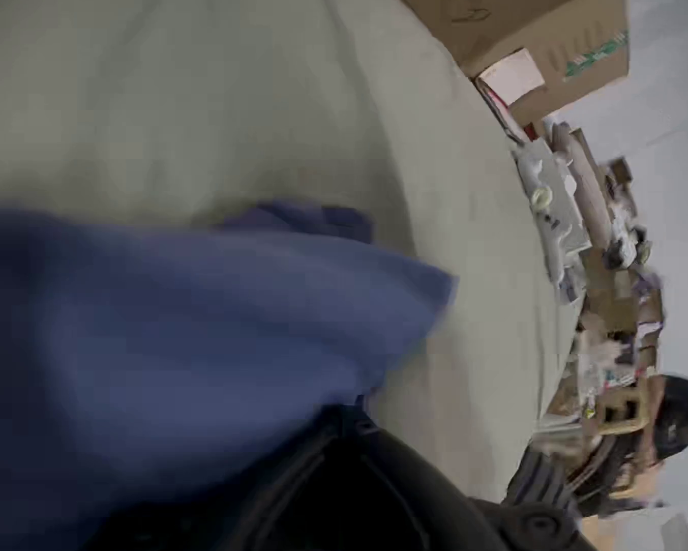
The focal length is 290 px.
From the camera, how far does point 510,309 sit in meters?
0.221

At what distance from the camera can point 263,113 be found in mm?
104

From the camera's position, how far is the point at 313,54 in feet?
0.443

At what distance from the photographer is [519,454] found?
187 mm

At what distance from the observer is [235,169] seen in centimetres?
9.2

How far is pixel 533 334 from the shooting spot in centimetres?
25.1

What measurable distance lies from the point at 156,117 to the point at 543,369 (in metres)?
0.369

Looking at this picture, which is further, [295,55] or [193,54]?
[295,55]

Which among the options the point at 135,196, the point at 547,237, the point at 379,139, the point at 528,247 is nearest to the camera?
the point at 135,196

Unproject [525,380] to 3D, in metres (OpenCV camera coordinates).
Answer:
(0.164, 0.092, 0.216)

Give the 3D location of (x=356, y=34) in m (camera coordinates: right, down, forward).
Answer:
(0.011, -0.190, 0.178)

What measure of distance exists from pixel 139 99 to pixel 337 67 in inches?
4.59

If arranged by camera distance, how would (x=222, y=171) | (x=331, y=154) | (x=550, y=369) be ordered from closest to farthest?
(x=222, y=171) → (x=331, y=154) → (x=550, y=369)

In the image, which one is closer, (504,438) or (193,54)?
(193,54)

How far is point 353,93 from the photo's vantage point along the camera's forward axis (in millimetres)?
146

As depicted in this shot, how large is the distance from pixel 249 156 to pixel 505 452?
25.1 cm

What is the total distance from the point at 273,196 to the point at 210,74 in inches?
2.47

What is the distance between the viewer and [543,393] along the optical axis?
24.8 centimetres

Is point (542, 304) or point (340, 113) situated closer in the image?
point (340, 113)

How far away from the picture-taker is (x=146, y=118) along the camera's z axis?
0.241ft

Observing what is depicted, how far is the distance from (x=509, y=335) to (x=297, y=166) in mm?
204

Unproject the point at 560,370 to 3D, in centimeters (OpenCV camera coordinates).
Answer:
(29.7, 12.5, 31.0)
